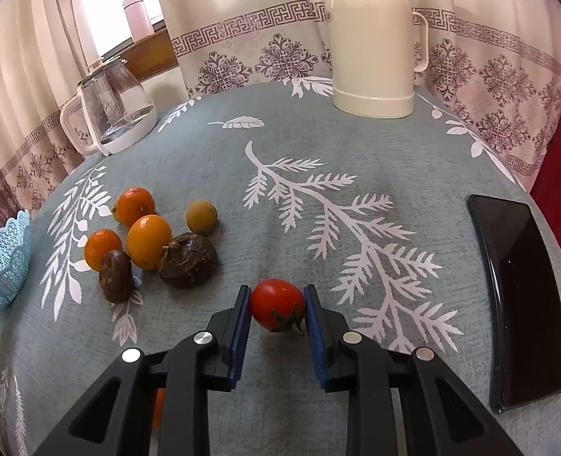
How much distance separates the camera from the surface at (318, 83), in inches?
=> roughly 15.2 in
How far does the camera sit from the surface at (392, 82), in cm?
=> roughly 24.5 cm
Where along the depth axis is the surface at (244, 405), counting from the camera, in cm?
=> roughly 10.0 cm
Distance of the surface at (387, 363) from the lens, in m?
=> roughly 0.064 m
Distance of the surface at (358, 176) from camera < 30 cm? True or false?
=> true
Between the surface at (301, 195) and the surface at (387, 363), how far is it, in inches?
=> roughly 5.9 in
